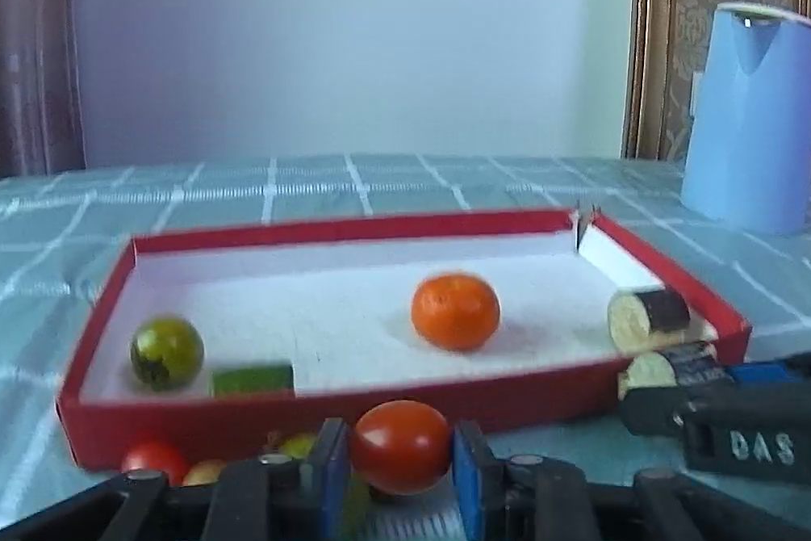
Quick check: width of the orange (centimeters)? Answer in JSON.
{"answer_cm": 4.5}

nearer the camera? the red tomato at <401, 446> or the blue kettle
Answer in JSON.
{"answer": "red tomato"}

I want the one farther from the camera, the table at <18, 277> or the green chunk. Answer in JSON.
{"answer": "table"}

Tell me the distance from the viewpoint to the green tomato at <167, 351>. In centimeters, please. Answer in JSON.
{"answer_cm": 24.9}

